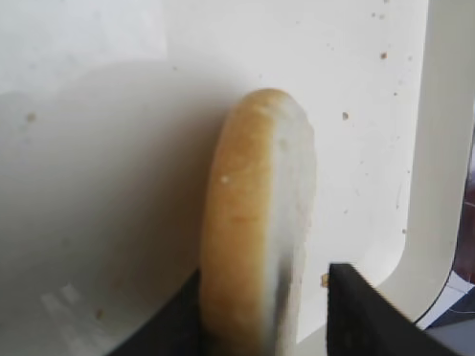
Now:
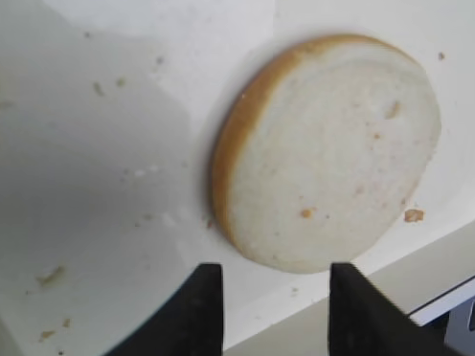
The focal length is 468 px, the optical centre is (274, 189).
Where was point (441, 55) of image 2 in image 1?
[345, 115]
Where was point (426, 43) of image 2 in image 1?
[329, 102]
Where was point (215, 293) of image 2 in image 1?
on the gripper
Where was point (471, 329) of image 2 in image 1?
out of view
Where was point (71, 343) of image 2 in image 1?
out of view
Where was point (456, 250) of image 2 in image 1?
hidden
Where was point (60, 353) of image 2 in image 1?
out of view
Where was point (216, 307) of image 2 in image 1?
on the gripper
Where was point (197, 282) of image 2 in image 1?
on the gripper
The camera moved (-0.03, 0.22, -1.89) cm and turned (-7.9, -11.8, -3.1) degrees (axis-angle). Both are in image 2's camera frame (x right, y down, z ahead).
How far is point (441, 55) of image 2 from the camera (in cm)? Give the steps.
In image 1: (345, 115)
Lens distortion: small
Corrected for the turn = (345, 115) rotated by (7.9, 11.8, 3.1) degrees = (459, 48)
Parallax in x = 459 - 441 = 18 px
Pixels from centre = 459 - 274 = 185 px
Depth = (focal length * move right - pixels from centre * move ahead) / parallax = (468 * (-0.03) - 185 * (-1.89)) / 18 = (-14.04 - (-349.65)) / 18 = 335.61 / 18 = 18.6 cm
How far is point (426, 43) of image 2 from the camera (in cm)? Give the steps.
In image 1: (329, 102)
Lens distortion: small
Corrected for the turn = (329, 102) rotated by (7.9, 11.8, 3.1) degrees = (442, 33)
Parallax in x = 442 - 426 = 16 px
Pixels from centre = 442 - 274 = 168 px
Depth = (focal length * move right - pixels from centre * move ahead) / parallax = (468 * (-0.03) - 168 * (-1.89)) / 16 = (-14.04 - (-317.52)) / 16 = 303.48 / 16 = 19.0 cm
